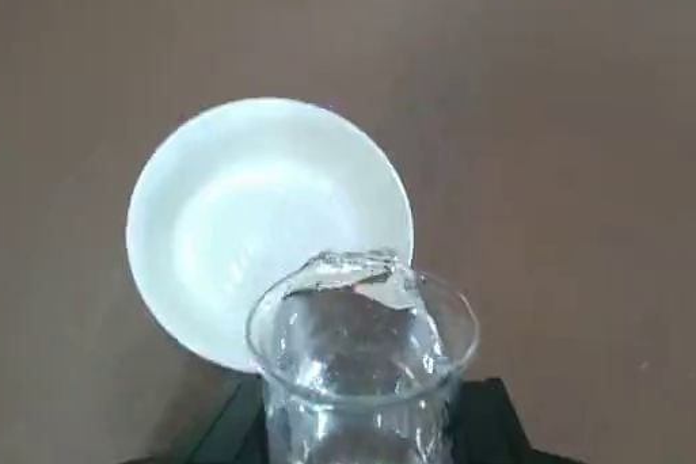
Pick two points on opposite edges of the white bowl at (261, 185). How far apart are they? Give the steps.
Real size ≈ 11.7 cm
Opposite edges: (143, 298), (371, 141)
Size in the image = √((371 − 143)² + (298 − 141)²) = 277 px
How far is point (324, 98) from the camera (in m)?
0.293
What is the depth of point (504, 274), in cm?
30.0
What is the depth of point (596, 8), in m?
0.371
